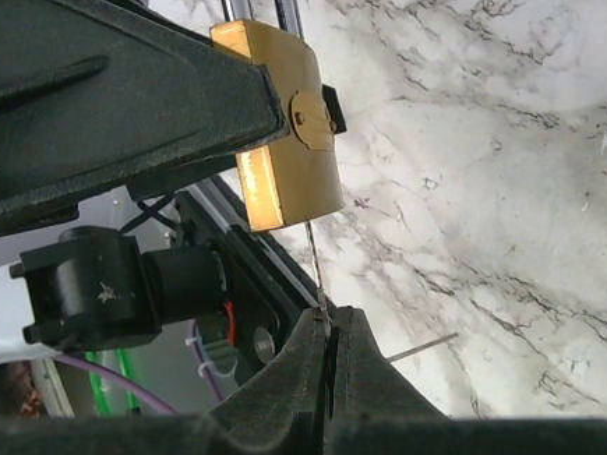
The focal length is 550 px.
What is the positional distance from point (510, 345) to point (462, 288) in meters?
0.04

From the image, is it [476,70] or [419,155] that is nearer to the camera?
[476,70]

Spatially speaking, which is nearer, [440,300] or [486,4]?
[486,4]

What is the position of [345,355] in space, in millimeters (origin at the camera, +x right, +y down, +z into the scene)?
(8, 24, 104)

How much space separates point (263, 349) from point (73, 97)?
0.34 metres

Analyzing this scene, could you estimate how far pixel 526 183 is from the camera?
234mm

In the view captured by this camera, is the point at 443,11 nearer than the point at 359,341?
No

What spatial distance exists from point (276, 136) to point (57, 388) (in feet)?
8.68

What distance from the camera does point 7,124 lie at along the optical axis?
0.404 ft

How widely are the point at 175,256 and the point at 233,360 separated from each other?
0.11 metres

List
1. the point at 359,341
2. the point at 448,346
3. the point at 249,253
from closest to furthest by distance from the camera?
1. the point at 359,341
2. the point at 448,346
3. the point at 249,253

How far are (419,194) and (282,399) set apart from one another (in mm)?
220

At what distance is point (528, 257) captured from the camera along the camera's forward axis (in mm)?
237

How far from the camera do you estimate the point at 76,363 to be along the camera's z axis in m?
0.43

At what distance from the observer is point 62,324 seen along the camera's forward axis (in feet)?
1.27

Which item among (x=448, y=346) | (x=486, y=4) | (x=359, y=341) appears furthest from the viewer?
(x=448, y=346)

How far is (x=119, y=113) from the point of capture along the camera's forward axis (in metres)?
0.12

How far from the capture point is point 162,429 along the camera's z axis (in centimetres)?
3.4

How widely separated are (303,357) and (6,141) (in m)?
0.08

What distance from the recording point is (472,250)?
0.26m

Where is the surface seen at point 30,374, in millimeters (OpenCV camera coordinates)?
(-1257, 682, 2630)

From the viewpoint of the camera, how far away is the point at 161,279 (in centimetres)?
44.0

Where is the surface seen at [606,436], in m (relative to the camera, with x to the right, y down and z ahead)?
(0.018, 0.013, 0.031)
